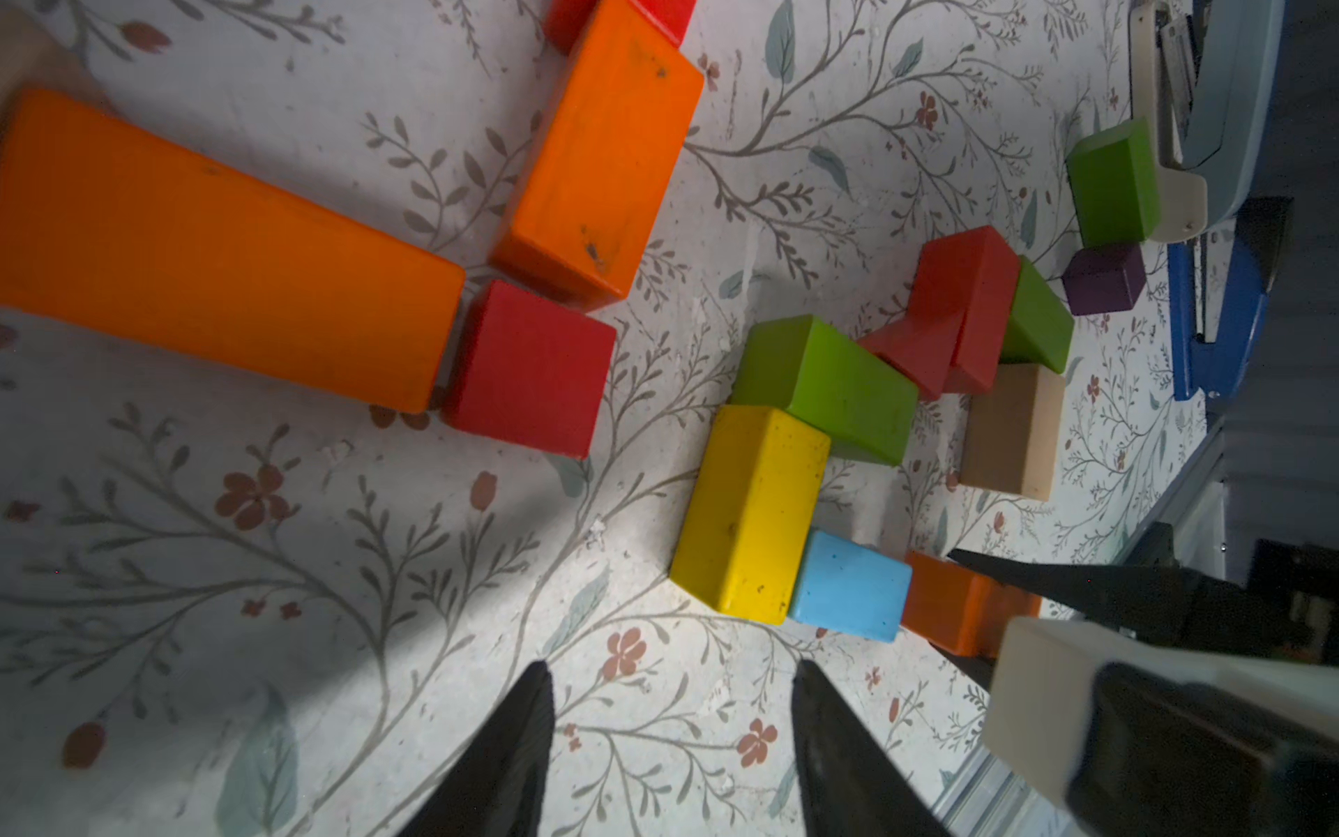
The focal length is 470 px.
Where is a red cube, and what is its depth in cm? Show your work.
Location: (533, 370)
Edge pixels: (504, 442), (557, 304)
Apparent size = √((557 - 504)² + (442 - 304)²) = 148 px
True size ≈ 3.0 cm
Depth = focal length · true size / apparent size = 470 · 3.0 / 148 = 9.5 cm
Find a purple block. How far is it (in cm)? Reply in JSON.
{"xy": [1105, 280], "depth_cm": 27.8}
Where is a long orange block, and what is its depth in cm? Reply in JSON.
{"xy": [217, 247], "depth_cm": 7.5}
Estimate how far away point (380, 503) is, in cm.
11.2
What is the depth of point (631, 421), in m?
0.146
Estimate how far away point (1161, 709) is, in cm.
8.5
